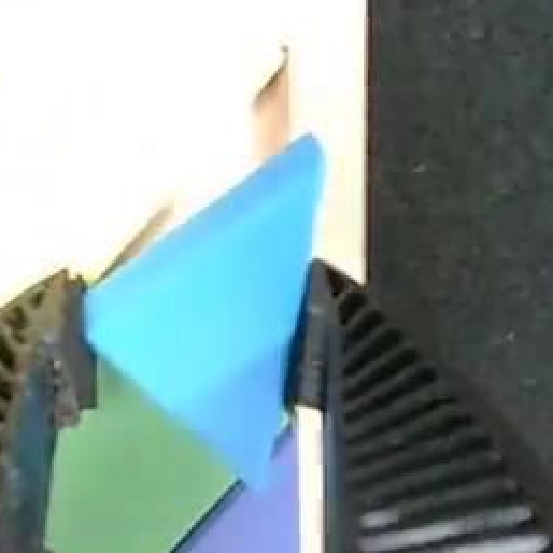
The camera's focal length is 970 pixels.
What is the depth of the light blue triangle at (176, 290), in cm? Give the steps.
True span ≈ 2.4 cm
Edges: (105, 278), (298, 313)
Span in pixels = √((298 − 105)² + (313 − 278)²) = 196 px
Depth = focal length × true span ÷ span in pixels = 970 × 2.4 ÷ 196 = 11.9 cm
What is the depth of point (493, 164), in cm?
15.1
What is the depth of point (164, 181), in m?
0.133
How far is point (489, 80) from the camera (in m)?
0.146
